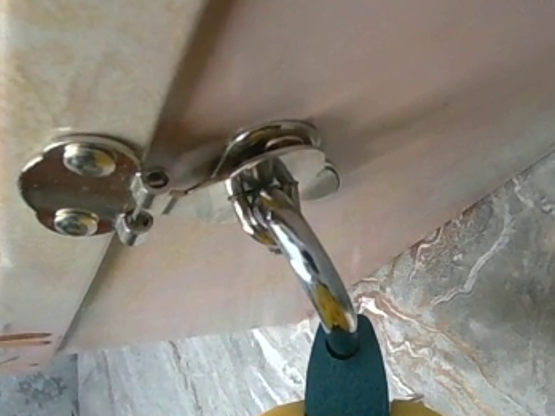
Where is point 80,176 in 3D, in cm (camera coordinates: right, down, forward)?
(-2.2, -0.4, 7.3)

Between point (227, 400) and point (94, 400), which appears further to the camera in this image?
point (94, 400)

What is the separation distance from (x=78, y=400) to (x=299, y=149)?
25.01 inches

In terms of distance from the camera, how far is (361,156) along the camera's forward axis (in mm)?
91

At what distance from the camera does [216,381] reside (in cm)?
27.0

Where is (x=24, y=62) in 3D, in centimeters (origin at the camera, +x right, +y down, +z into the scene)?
(-2.2, -1.3, 5.8)

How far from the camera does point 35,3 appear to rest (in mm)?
52

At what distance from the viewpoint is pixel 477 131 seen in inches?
3.62

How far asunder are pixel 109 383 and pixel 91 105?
1.545 feet

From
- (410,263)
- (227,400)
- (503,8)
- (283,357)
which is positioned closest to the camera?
(503,8)

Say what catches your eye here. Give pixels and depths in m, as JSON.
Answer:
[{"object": "metal hasp", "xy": [173, 169], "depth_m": 0.080}, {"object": "teal padlock", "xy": [346, 388], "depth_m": 0.089}]

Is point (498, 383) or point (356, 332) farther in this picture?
point (498, 383)

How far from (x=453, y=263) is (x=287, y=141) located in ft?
0.208

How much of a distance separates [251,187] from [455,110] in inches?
1.19

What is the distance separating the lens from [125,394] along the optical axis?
17.62 inches

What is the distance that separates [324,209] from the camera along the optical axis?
104 mm

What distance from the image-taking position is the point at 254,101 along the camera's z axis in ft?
0.236

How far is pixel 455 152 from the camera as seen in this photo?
0.318ft
